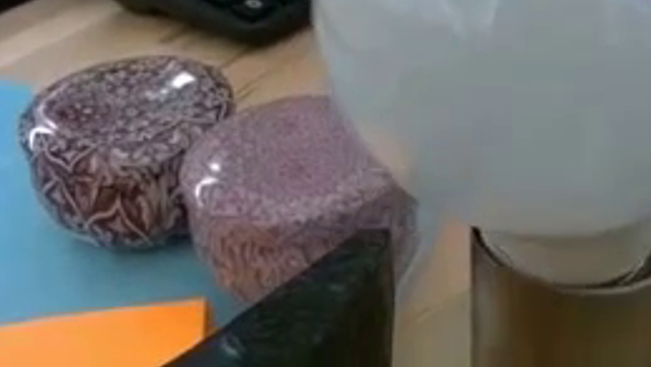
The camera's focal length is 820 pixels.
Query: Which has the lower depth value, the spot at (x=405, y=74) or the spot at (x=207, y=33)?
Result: The spot at (x=405, y=74)
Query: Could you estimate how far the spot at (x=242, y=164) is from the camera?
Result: 21.5 cm
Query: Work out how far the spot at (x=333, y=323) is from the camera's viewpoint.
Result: 7.7 cm
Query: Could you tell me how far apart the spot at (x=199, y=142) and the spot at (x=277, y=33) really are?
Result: 15.8 cm
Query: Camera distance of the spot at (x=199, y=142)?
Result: 22.8 cm
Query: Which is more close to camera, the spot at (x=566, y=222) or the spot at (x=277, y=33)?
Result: The spot at (x=566, y=222)
